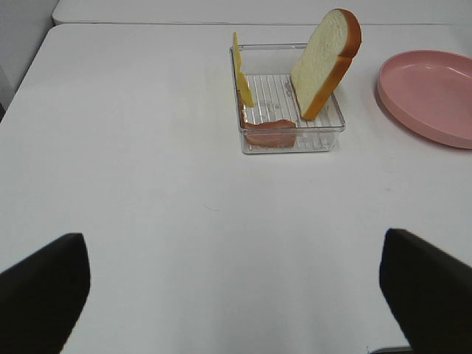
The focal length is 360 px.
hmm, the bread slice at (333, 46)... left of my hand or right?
right
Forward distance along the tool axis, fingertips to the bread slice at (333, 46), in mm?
385 millimeters
